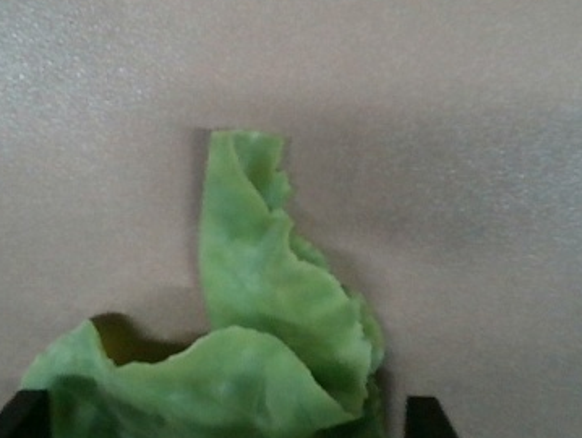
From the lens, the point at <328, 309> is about 14 centimetres away.
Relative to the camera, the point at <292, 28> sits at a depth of 14 centimetres.
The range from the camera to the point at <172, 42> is 14 centimetres.
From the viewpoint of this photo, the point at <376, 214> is 15 centimetres away.
